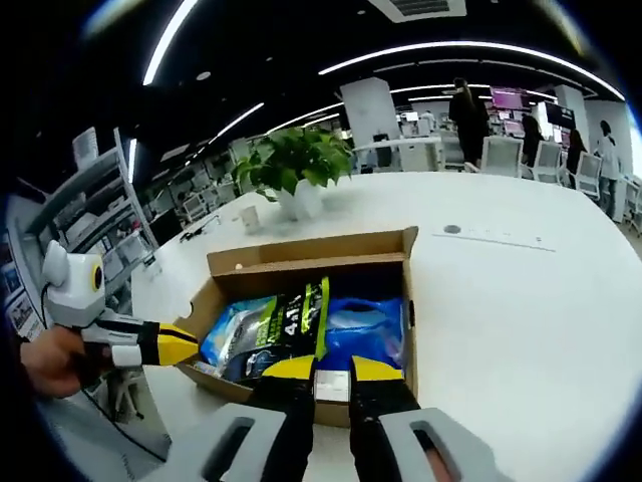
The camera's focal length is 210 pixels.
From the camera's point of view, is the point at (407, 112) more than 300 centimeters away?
Yes.
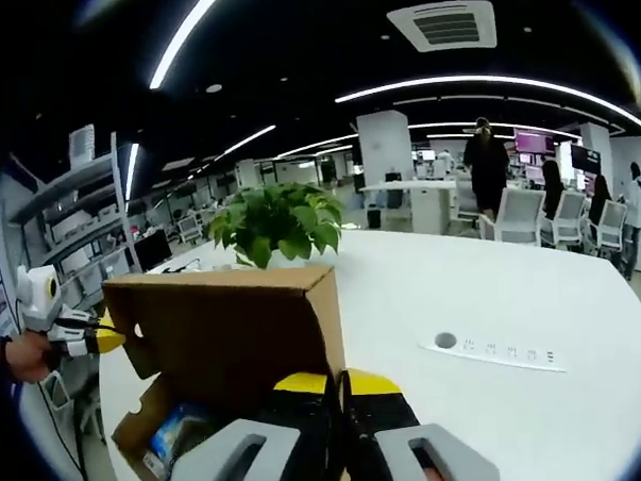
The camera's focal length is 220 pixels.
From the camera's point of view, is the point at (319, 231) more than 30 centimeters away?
Yes.
